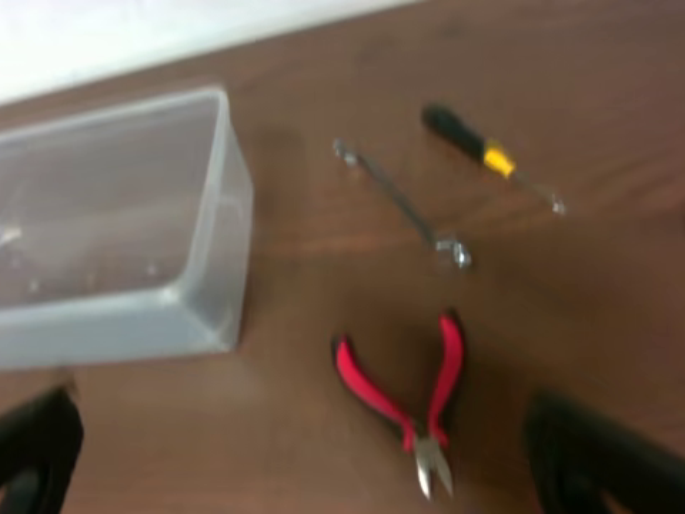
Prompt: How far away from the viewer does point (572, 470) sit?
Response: 8 centimetres

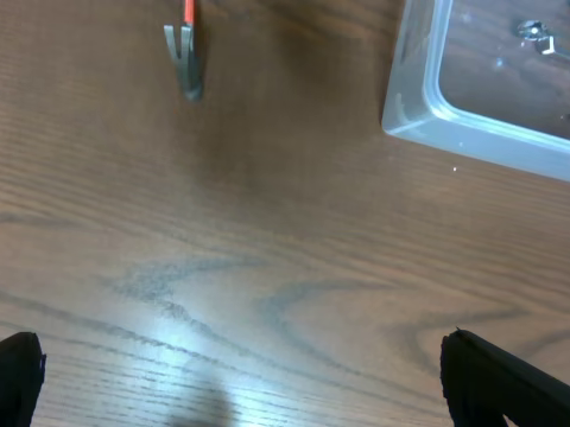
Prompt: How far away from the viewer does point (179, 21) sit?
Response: 29 centimetres

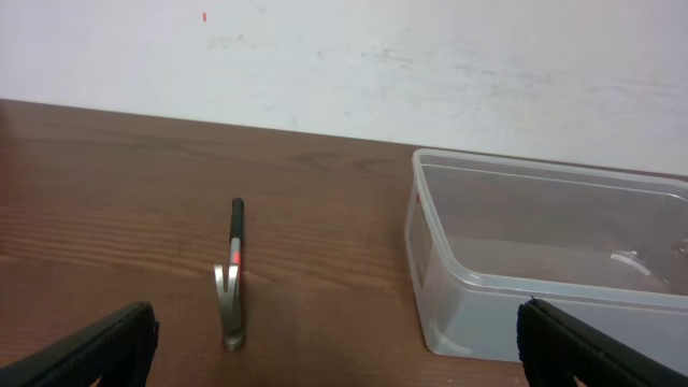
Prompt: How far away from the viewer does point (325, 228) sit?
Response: 39 centimetres

